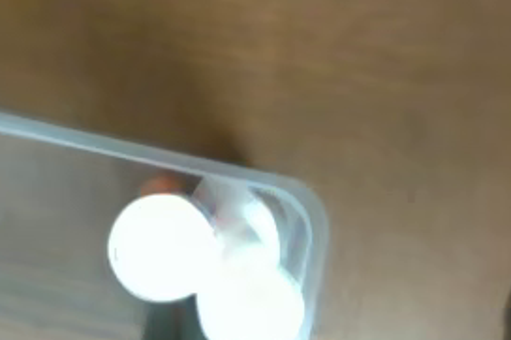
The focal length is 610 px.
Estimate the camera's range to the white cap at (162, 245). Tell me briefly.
From the viewpoint of this photo, the white cap at (162, 245) is 20.2 cm away.
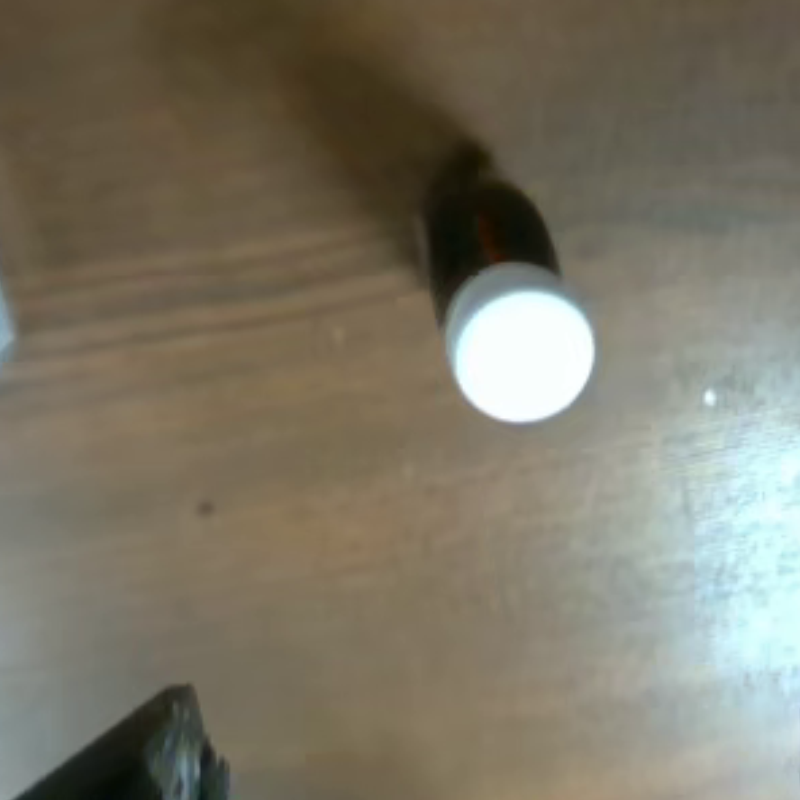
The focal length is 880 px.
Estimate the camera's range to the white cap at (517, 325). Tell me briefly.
From the viewpoint of this photo, the white cap at (517, 325) is 18.1 cm away.
